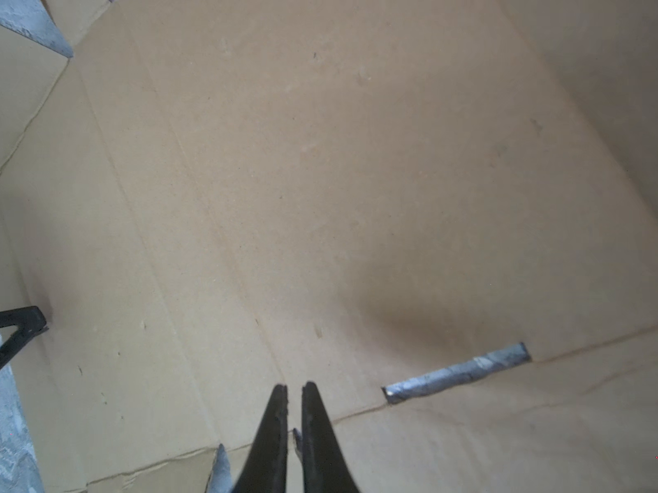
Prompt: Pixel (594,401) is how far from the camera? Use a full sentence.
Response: The distance from the camera to pixel (594,401) comes out to 11.1cm.

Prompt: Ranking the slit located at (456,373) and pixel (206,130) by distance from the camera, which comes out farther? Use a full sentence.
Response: Between the slit located at (456,373) and pixel (206,130), the one lying at greater depth is pixel (206,130).

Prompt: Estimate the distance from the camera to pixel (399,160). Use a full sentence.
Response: Looking through the camera, pixel (399,160) is about 12.4cm away.

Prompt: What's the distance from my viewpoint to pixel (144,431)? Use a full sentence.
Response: From the viewpoint of this photo, pixel (144,431) is 17.9cm away.

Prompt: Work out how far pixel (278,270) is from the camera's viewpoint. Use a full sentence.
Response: The distance from the camera to pixel (278,270) comes out to 14.2cm.

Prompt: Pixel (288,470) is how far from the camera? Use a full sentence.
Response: Pixel (288,470) appears at a camera distance of 6.1cm.

